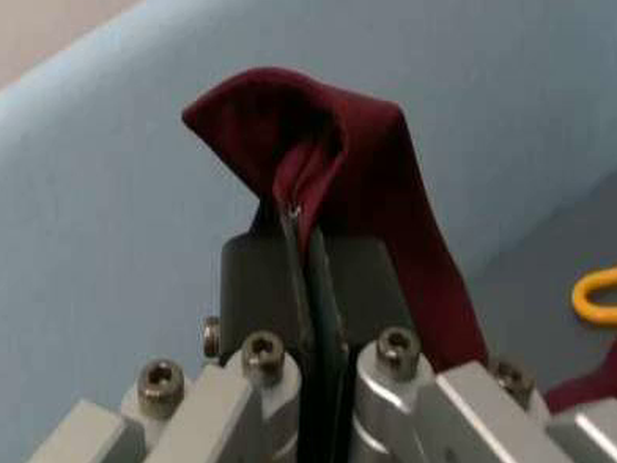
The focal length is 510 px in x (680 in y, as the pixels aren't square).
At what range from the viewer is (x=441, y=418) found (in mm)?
85

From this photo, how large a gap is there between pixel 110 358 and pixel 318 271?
0.45m

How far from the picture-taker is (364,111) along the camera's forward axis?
0.453 feet

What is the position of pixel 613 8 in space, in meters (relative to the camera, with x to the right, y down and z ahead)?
(0.356, -0.197, 0.650)

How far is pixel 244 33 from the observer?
510 millimetres

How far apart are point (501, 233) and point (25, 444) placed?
572 millimetres

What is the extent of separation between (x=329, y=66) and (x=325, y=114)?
421 mm

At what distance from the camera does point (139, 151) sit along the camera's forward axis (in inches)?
19.13

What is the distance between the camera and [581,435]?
0.08 meters

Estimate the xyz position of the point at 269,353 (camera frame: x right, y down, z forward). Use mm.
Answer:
(-7, 17, 95)

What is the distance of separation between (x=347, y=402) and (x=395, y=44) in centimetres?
50.1

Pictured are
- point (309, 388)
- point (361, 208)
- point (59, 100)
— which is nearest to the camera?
point (309, 388)

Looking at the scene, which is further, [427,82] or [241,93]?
[427,82]

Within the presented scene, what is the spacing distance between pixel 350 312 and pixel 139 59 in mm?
434

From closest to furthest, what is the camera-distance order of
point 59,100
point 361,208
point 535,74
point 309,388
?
point 309,388 < point 361,208 < point 59,100 < point 535,74

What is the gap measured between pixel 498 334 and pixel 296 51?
28.9 cm

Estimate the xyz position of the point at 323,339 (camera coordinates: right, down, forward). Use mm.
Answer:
(3, 17, 110)

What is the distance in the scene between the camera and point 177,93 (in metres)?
0.49

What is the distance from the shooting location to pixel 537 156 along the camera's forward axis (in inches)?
25.75

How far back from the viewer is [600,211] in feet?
1.99

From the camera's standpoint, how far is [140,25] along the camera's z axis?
488mm

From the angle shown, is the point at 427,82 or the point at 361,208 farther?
the point at 427,82

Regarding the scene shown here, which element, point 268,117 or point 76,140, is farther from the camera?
point 76,140
